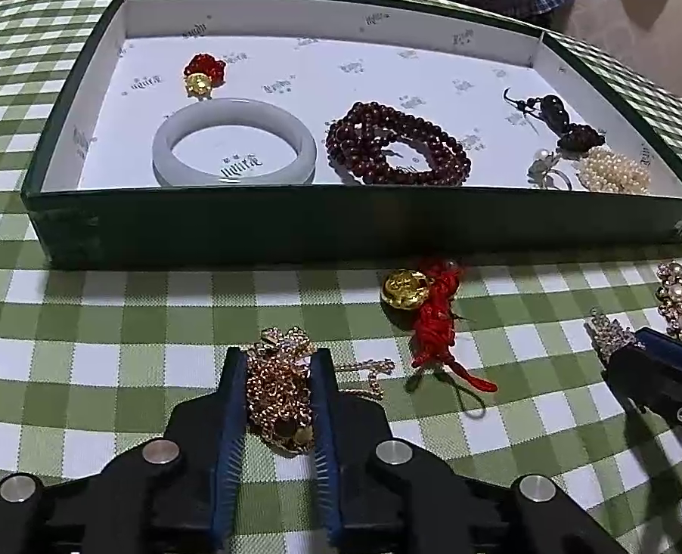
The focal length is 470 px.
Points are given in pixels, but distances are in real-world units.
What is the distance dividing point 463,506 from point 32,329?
0.431 ft

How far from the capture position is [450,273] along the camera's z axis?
160 mm

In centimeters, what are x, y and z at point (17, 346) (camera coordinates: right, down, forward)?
(-9.9, 2.4, 11.9)

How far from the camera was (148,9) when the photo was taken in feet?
0.819

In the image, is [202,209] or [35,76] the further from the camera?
[35,76]

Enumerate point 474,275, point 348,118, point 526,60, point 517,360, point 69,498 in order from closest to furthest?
point 69,498
point 517,360
point 474,275
point 348,118
point 526,60

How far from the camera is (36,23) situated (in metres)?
0.265

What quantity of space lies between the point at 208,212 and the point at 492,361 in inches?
4.16

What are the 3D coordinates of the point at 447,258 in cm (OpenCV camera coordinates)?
(4.2, -0.7, 17.8)

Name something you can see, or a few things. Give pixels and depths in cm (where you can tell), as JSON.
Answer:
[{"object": "gold chain", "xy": [280, 404]}, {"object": "tray", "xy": [75, 223], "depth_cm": 12.5}]

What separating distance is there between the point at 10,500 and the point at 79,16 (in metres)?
0.360

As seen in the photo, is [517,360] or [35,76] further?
[35,76]

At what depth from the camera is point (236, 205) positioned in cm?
13.4

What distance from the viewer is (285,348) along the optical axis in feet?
0.449

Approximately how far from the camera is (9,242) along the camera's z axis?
14.2 centimetres

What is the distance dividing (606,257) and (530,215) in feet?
0.228

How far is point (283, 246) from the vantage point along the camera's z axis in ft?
0.507

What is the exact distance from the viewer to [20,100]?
19.8cm
